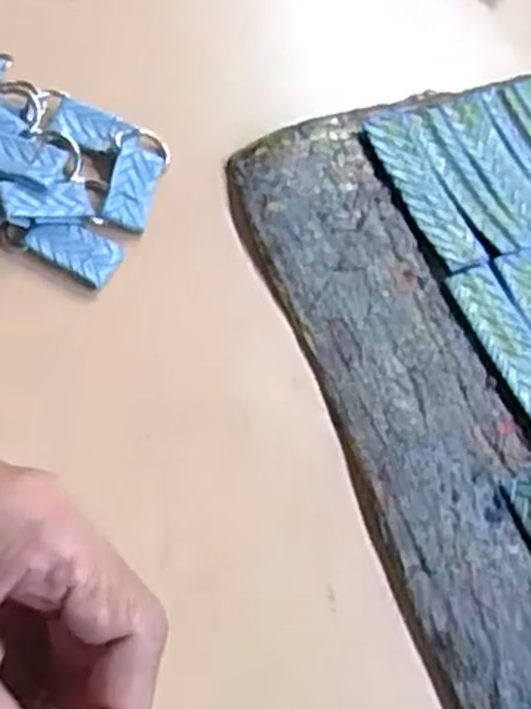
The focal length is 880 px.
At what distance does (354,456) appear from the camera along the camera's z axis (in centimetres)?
32.2

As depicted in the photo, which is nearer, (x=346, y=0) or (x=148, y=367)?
(x=148, y=367)

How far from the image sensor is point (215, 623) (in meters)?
0.301

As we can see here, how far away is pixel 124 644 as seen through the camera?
0.202 metres

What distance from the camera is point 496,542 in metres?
0.317

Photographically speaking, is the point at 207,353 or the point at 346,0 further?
the point at 346,0

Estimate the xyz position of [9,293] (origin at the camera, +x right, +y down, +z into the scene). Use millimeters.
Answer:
(-98, -23, 331)

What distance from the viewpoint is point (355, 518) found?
1.034ft

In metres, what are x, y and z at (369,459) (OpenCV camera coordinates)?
(0.035, 0.036, 0.322)

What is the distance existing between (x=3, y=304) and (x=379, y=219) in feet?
0.508

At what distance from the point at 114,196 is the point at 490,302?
153 mm

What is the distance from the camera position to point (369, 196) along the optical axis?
1.207 ft

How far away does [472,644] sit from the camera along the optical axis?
0.301 meters

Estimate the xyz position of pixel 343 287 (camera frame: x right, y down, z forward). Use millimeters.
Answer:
(30, -27, 350)

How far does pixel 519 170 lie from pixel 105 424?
205 millimetres

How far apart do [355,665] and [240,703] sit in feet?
0.126

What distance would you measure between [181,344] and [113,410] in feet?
0.119

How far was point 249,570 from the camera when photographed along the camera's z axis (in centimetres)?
30.9

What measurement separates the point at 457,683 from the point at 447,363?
0.109 m

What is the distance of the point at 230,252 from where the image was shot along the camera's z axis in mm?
350
